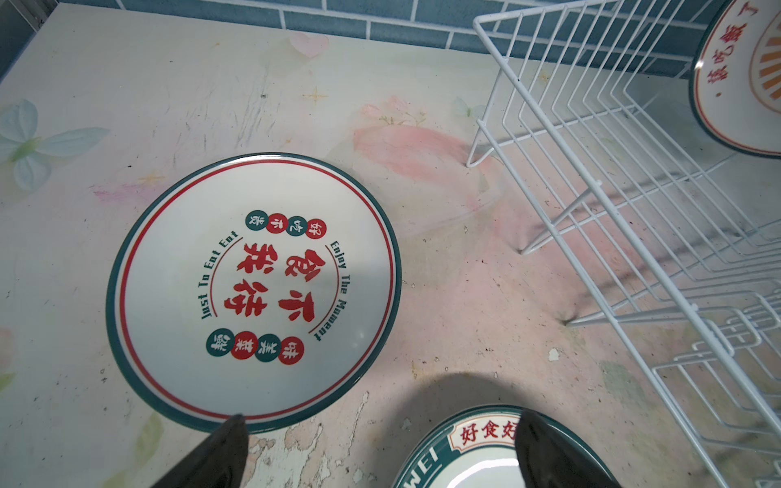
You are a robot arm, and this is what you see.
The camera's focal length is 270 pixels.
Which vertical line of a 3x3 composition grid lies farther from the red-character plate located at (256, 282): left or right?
right
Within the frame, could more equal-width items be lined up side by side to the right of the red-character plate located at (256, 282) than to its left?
yes
